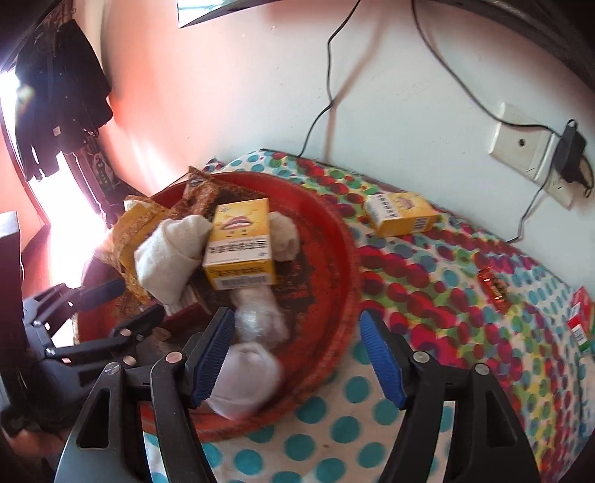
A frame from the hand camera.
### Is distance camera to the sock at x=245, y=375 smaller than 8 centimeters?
no

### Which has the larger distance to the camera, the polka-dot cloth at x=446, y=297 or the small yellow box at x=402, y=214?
the small yellow box

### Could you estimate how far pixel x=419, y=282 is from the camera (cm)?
22.7 centimeters

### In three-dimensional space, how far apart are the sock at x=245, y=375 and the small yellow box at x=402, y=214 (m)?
0.240 meters

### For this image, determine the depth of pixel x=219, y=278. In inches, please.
6.6 inches

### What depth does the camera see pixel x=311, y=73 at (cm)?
29.0 centimeters

